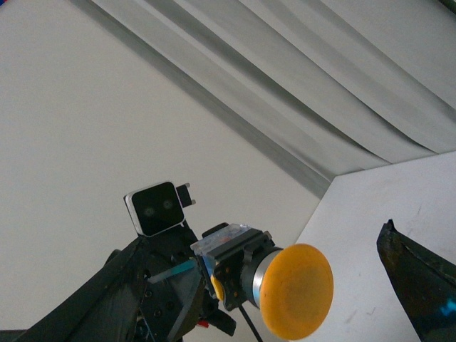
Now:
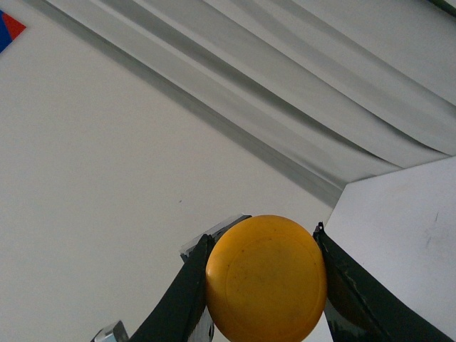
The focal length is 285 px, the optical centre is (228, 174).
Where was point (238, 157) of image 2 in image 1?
[231, 142]
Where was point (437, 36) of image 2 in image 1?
[438, 33]
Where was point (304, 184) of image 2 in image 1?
[294, 174]
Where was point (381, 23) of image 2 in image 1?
[387, 15]
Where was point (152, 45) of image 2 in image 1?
[153, 20]
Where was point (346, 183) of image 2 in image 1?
[335, 175]
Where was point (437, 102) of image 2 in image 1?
[431, 99]
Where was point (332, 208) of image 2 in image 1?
[319, 199]
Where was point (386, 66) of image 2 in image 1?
[386, 60]
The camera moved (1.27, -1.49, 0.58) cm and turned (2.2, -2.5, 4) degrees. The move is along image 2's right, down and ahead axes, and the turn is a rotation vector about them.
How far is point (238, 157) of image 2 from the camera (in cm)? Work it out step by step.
Same point in image 1: (231, 142)
Lens distortion: small
With the camera's turn undone = (231, 142) rotated by (-2.2, 2.5, -4) degrees = (242, 152)
Parallax in y = 152 - 157 = -5 px, too small to triangulate
Depth by eye ≈ 90.4 cm
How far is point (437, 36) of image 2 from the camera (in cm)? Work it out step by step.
Same point in image 1: (438, 33)
Lens distortion: small
With the camera's turn undone = (438, 33) rotated by (-2.2, 2.5, -4) degrees = (443, 27)
Parallax in y = 27 - 36 = -9 px, too small to triangulate
Depth by eye ≈ 35.4 cm
